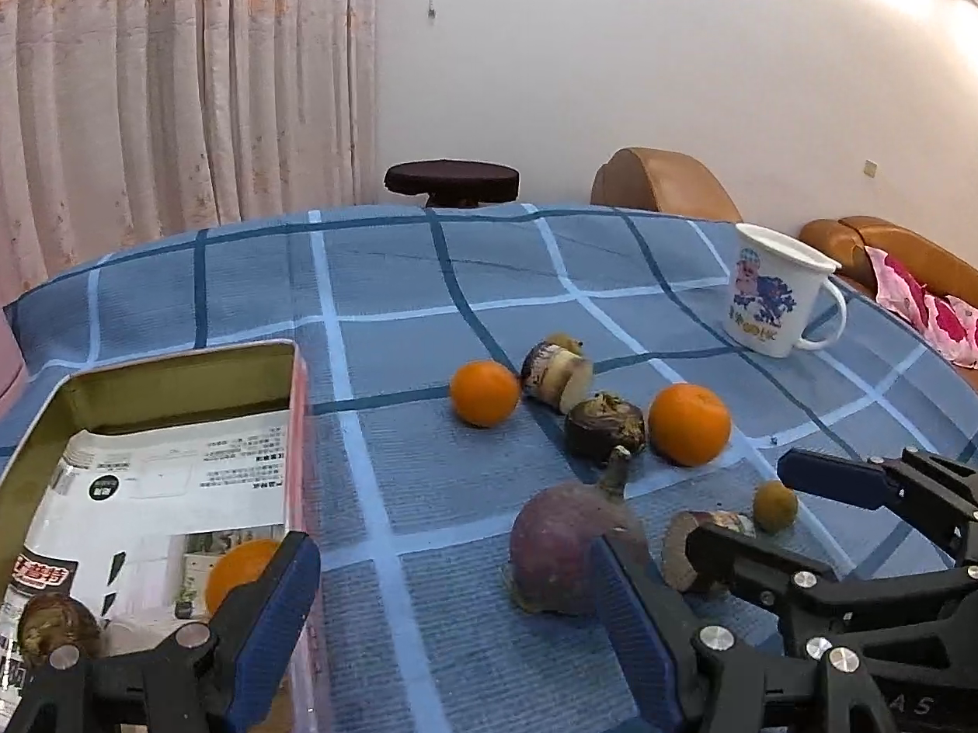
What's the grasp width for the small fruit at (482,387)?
35 mm

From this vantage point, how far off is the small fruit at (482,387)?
245 mm

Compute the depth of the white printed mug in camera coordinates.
306 mm

